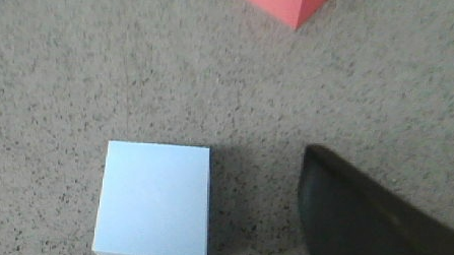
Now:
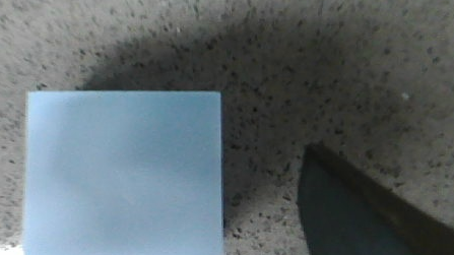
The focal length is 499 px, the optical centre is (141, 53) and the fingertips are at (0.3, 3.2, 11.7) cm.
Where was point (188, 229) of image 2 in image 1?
[188, 217]
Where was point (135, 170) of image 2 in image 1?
[161, 184]
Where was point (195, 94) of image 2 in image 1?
[195, 148]
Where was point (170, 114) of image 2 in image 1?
[182, 157]
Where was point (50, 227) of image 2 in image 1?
[112, 213]
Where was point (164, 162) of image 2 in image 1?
[177, 182]
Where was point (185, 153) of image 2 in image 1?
[189, 178]
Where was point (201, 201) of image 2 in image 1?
[197, 203]
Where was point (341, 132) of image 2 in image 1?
[288, 208]
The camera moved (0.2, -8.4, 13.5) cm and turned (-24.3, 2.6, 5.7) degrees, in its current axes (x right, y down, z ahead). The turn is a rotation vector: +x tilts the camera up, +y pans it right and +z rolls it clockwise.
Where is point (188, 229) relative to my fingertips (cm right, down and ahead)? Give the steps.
In image 1: (188, 217)
Lens distortion: small
With the camera's turn undone = (188, 217) rotated by (24.3, -2.6, -5.7) degrees = (168, -4)
Shift in y = -4 - 229 = -233 px
Pixels from centre = -4 - 53 = -57 px
Depth = (focal length × move down - pixels from centre × move ahead) / shift = (499 × (-8.4) - (-57) × 13.5) / (-233) = (-4191.6 - (-769.5)) / (-233) = -3422.1 / (-233) = 14.7 cm
Right of the camera = (x - centre x) × depth / focal length = (188 - 141) × 14.7 / 499 = 1.4 cm
Down from the camera = (y - centre y) × depth / focal length = (229 - 53) × 14.7 / 499 = 5.2 cm
Offset = (right, down, depth) - fingertips = (1.4, 5.2, 14.7) - (0.3, 3.2, 11.7) = (1.1, 2.0, 3.0) cm
If I closed now, would that point be between the fingertips? no
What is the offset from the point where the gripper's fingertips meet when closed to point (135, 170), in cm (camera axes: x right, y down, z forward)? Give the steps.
In image 1: (161, 184)
Lens distortion: small
With the camera's turn undone = (161, 184) rotated by (24.3, -2.6, -5.7) degrees = (140, -32)
Shift in y = -32 - 170 = -202 px
Pixels from centre = -32 - 53 = -85 px
Depth = (focal length × move down - pixels from centre × move ahead) / shift = (499 × (-8.4) - (-85) × 13.5) / (-202) = (-4191.6 - (-1147.5)) / (-202) = -3044.1 / (-202) = 15.1 cm
Right of the camera = (x - centre x) × depth / focal length = (135 - 141) × 15.1 / 499 = -0.2 cm
Down from the camera = (y - centre y) × depth / focal length = (170 - 53) × 15.1 / 499 = 3.5 cm
Offset = (right, down, depth) - fingertips = (-0.2, 3.5, 15.1) - (0.3, 3.2, 11.7) = (-0.5, 0.3, 3.4) cm
If I closed now, would that point be between the fingertips? no
